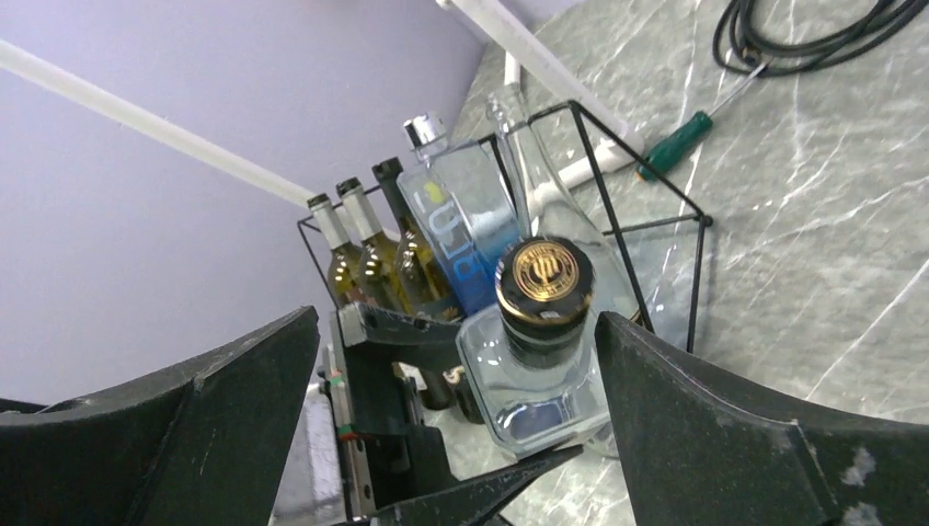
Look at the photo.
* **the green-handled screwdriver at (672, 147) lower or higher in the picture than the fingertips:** higher
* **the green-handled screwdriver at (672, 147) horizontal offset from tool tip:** 20.8cm right
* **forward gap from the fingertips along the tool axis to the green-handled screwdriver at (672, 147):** 32.0cm
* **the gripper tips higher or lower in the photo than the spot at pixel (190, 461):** higher
